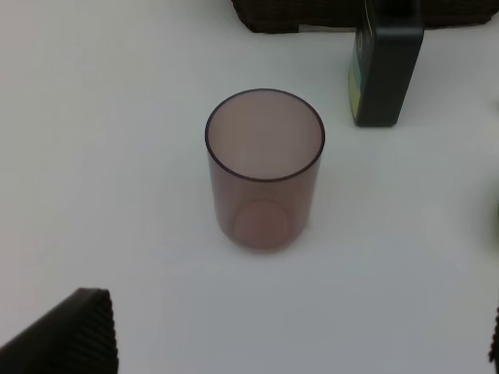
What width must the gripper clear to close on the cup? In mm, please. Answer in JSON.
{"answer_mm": 70}
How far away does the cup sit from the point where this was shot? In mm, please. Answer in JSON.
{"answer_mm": 405}
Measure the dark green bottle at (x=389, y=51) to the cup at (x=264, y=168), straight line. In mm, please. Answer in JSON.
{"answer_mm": 126}
